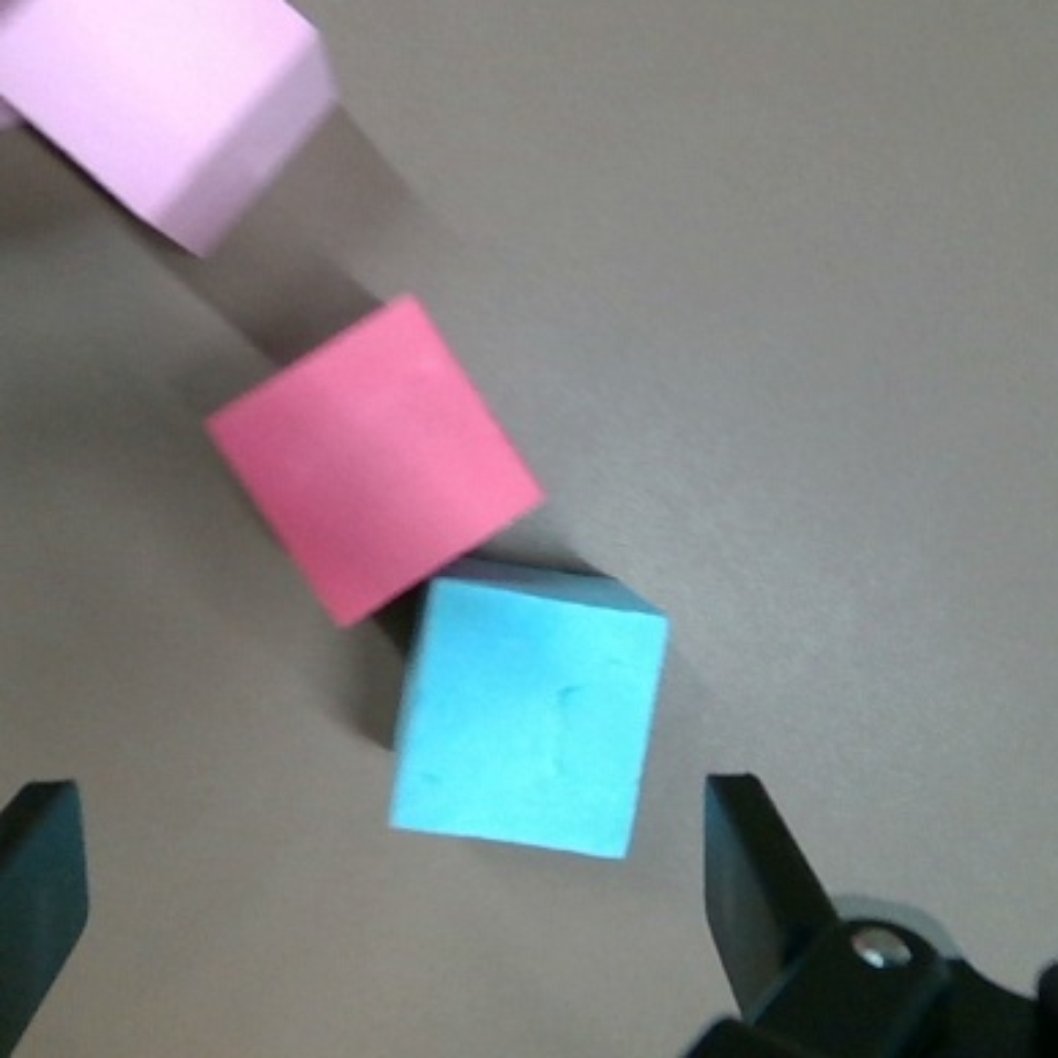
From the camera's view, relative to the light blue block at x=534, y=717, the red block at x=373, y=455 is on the left.
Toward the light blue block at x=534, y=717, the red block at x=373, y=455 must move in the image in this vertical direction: down.
